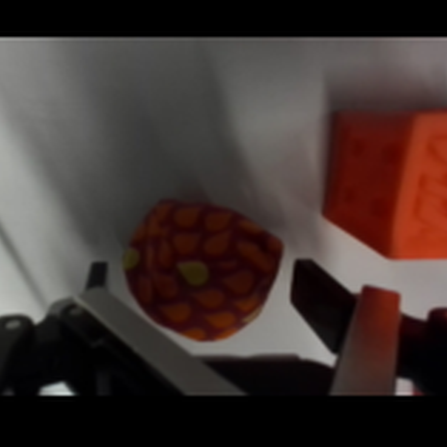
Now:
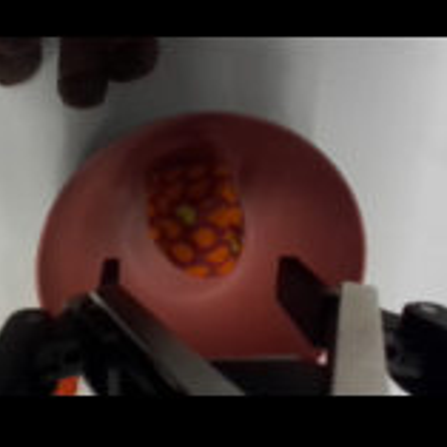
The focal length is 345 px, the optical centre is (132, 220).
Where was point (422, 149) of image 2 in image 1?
out of view
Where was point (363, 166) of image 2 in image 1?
out of view
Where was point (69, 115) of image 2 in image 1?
out of view
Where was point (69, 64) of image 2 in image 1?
out of view
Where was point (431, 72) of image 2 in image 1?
out of view
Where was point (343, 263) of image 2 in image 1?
out of view
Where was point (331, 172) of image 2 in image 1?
out of view
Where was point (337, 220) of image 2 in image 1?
out of view
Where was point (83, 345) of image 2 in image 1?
on the gripper
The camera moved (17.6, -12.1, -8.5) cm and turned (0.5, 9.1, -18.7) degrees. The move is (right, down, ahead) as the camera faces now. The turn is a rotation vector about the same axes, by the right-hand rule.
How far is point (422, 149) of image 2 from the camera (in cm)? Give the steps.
Same point in image 1: out of view, so can't triangulate
Estimated depth ≈ 22.6 cm
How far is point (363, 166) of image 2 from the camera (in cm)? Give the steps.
Same point in image 1: out of view, so can't triangulate
Estimated depth ≈ 22.8 cm
